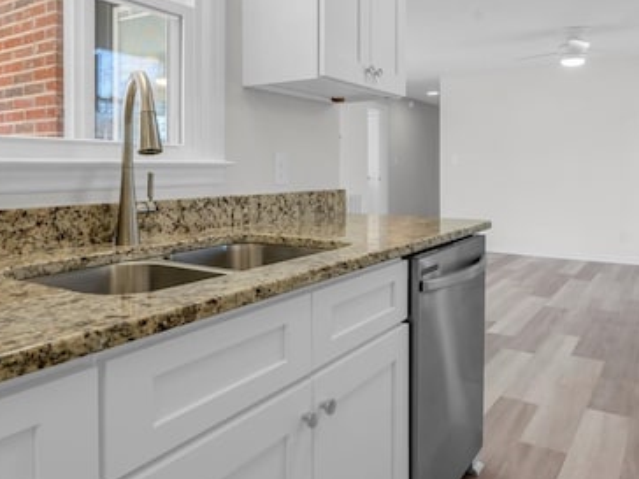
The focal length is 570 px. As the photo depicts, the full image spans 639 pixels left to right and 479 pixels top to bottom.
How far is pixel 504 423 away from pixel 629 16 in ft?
12.3

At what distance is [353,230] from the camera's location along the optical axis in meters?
1.89

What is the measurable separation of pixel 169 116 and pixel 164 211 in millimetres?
377

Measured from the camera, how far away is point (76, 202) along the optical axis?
1.51 metres

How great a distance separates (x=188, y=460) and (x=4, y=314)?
348 millimetres

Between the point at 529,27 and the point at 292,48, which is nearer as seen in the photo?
the point at 292,48

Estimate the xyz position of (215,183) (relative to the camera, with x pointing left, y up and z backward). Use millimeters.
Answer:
(358, 197, -1930)

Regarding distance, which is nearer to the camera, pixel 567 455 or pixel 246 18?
pixel 246 18

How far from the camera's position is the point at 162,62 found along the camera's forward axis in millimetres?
1880

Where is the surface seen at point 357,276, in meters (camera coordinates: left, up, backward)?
(-0.09, -0.08, -1.34)

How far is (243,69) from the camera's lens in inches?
78.7

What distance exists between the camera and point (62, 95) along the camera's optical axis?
5.66 feet

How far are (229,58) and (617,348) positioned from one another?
9.92 feet

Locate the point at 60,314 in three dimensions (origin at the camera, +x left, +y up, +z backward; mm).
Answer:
(355, -101, -789)

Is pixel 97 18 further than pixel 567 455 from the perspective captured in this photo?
No

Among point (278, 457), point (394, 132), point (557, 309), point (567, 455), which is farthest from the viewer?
point (394, 132)

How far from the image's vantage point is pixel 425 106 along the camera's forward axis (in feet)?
34.4

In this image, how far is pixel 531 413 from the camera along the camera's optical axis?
2714 millimetres

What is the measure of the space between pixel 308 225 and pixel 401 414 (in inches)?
32.0

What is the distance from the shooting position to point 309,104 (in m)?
2.37

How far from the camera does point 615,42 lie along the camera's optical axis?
5537 mm

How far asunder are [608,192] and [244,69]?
5.86 meters

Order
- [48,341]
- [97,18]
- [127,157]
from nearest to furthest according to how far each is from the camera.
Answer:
1. [48,341]
2. [127,157]
3. [97,18]
